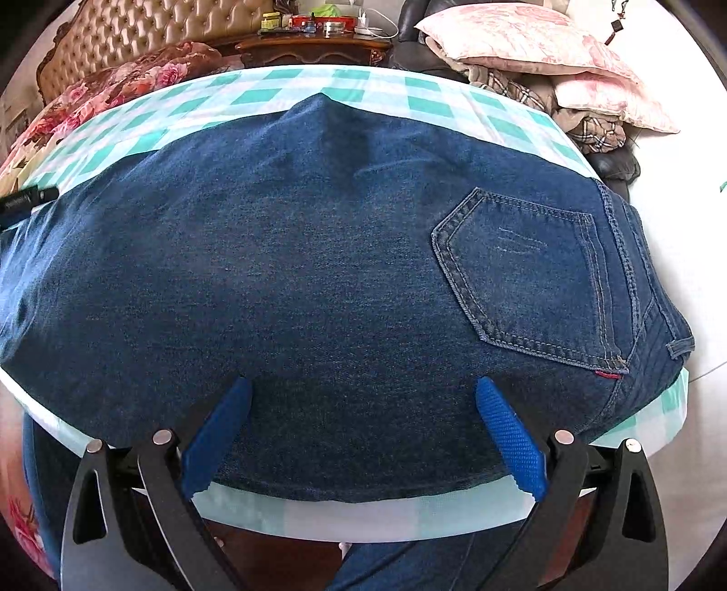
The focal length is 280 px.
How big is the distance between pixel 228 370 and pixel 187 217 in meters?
0.109

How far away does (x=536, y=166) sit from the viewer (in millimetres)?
185

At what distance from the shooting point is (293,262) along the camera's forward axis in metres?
0.137

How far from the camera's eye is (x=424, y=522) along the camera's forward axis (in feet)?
0.298

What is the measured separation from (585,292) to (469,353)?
99mm

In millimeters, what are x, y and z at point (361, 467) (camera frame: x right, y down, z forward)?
(-1, 64, 95)

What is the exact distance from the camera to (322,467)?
9.4 centimetres

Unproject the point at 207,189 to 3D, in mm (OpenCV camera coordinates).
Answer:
(-109, -78, 161)

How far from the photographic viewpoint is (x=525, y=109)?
354 mm

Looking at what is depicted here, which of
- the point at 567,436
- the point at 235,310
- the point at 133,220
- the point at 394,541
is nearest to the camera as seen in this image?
the point at 567,436

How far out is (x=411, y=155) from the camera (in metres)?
0.187

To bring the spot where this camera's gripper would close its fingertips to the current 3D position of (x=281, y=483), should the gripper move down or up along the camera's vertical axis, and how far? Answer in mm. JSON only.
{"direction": "down", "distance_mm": 36}

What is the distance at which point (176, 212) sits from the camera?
15.1 cm

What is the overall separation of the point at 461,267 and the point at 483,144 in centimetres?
14.0

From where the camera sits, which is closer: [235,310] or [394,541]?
[394,541]

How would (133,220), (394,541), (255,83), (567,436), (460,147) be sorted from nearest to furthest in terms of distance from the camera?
1. (567,436)
2. (394,541)
3. (133,220)
4. (460,147)
5. (255,83)

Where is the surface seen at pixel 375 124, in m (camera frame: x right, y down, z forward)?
(0.009, -0.153, 0.208)

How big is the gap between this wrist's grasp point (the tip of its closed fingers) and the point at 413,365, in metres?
0.027

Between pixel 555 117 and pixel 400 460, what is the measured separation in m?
0.873

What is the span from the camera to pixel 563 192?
172 millimetres

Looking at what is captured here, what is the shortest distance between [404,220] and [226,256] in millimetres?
100

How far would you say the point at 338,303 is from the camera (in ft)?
0.415

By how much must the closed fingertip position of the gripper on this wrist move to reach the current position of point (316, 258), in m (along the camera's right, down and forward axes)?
(-0.025, -0.058, 0.010)

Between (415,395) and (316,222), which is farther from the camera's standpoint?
(316,222)

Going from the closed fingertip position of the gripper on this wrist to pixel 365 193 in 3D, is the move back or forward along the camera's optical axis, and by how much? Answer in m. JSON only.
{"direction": "forward", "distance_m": 0.033}

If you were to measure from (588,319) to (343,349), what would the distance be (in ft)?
0.469

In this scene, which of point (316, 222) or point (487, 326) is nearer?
point (487, 326)
